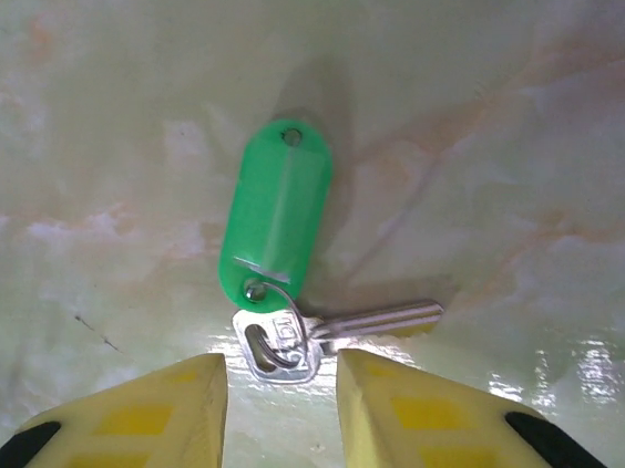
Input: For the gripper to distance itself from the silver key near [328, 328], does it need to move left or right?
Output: left
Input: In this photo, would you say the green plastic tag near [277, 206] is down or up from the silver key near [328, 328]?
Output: up
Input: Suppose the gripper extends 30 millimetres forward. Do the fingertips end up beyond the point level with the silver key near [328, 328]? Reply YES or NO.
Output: YES.
